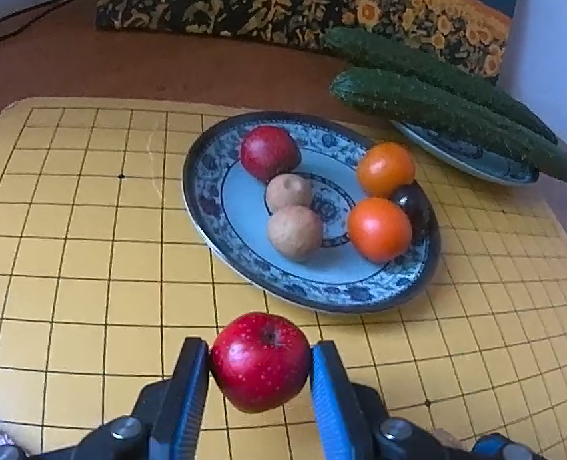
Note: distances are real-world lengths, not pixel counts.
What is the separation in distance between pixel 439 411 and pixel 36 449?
0.567 ft

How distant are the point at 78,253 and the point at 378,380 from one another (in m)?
0.149

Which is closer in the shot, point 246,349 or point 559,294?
point 246,349

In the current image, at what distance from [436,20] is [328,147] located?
282 mm

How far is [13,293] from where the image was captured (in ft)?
0.481

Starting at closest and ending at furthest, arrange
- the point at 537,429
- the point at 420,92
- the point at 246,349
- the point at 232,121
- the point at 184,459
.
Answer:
the point at 184,459 < the point at 246,349 < the point at 537,429 < the point at 232,121 < the point at 420,92

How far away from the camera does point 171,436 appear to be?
7.3 cm

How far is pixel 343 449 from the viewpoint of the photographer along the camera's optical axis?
0.243 feet

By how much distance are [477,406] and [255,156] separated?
0.173 metres

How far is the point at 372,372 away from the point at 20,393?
0.150 meters

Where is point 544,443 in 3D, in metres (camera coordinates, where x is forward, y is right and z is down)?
(0.168, 0.147, 0.115)

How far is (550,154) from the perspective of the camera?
28.9cm

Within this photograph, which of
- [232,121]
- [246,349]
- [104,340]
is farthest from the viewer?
[232,121]

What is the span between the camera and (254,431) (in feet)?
0.466

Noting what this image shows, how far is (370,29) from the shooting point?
39.8 centimetres

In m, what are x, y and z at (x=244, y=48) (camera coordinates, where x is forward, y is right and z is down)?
(0.364, -0.036, -0.176)

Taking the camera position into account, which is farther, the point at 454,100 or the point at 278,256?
the point at 454,100

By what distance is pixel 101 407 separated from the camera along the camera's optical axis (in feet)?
0.428

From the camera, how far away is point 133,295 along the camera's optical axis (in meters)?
0.165

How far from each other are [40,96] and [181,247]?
164 mm

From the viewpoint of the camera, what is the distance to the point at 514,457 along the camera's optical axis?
63 millimetres

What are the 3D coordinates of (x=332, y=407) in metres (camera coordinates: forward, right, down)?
(0.087, 0.012, 0.041)
